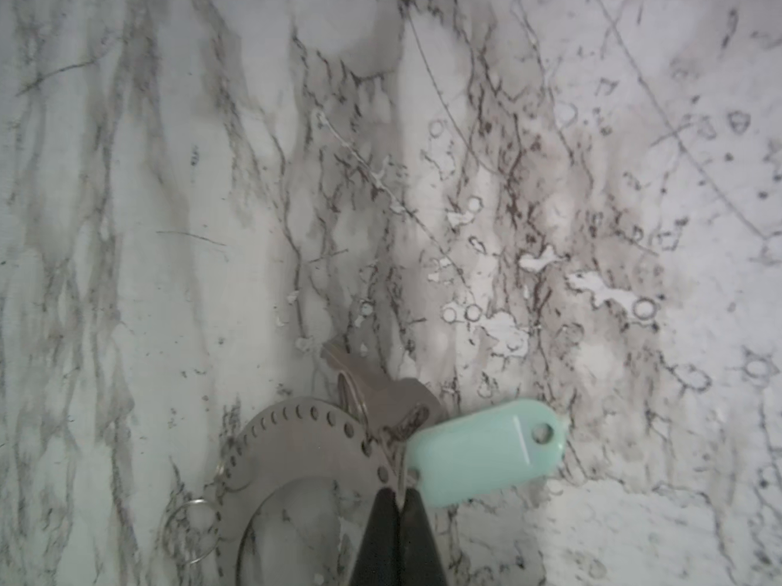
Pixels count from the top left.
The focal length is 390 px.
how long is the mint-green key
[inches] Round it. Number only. 2
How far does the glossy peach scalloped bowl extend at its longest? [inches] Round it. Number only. glossy peach scalloped bowl not found
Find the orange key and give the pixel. not in the image
